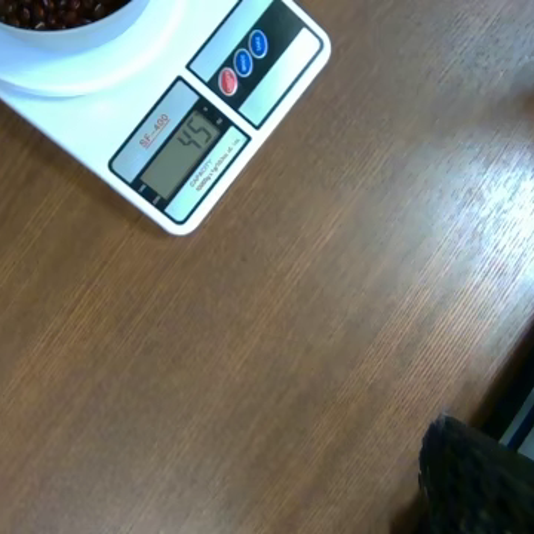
Operator: Determine if the end effector, advanced 10 centimeters along its pointing direction, would still be short of the scale seen at (190,150). (Y/N)
Robot: Y
Operator: In the wrist camera image, what side-to-side and up-down translation aligns the tool tip with the scale seen at (190,150) (cm)? No need to be exact.
Robot: Left 1 centimeter and up 1 centimeter
